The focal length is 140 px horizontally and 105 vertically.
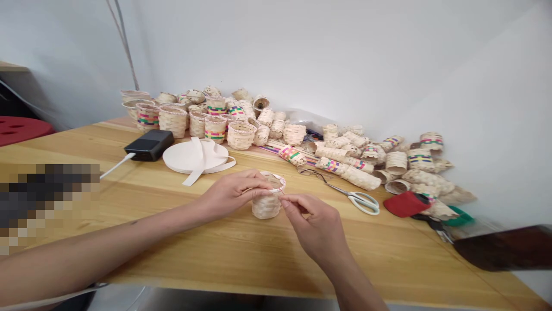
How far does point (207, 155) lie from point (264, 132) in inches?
9.35

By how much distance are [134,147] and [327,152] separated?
559mm

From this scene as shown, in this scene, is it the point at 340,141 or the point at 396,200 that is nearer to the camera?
the point at 396,200

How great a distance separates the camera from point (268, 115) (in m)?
0.570

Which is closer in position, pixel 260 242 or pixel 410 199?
pixel 260 242

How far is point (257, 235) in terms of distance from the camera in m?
0.257

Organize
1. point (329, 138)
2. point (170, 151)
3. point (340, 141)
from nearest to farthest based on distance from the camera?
point (170, 151), point (340, 141), point (329, 138)

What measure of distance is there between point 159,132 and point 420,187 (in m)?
0.821

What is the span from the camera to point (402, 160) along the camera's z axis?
489 millimetres

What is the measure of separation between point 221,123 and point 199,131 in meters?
0.102

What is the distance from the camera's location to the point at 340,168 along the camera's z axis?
0.468 meters

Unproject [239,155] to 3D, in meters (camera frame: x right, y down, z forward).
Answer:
(-0.123, -0.004, 0.473)

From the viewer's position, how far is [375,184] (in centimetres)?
43.5

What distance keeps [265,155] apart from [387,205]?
1.420ft

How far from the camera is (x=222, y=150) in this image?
0.423m

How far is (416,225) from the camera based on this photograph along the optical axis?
1.259 feet

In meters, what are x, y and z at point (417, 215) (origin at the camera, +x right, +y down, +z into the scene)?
(0.426, 0.235, 0.406)

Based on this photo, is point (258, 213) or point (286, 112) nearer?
point (258, 213)

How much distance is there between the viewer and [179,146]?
39.5 cm

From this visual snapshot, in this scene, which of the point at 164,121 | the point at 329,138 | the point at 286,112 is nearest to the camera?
the point at 164,121

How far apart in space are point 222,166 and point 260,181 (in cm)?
20.8

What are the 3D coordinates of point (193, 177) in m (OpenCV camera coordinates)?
(-0.192, 0.067, 0.322)

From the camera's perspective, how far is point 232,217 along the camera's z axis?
0.279 meters
